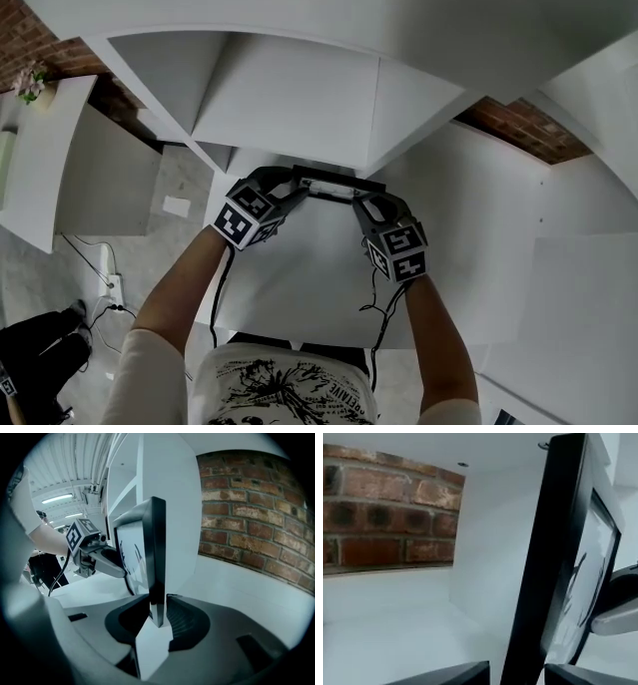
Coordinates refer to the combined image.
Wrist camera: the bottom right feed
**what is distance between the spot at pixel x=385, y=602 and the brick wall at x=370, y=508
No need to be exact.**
about 162 mm

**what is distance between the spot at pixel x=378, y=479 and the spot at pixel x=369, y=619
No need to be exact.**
about 228 mm

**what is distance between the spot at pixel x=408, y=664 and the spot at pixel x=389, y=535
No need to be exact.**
about 233 mm

